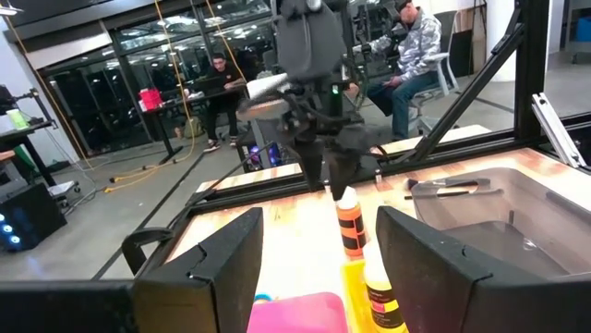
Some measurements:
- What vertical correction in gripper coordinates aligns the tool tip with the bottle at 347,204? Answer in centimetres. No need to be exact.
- 13 cm down
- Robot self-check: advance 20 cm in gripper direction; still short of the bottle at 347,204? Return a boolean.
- true
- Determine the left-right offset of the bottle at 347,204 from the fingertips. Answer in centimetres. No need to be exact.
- 6 cm to the right
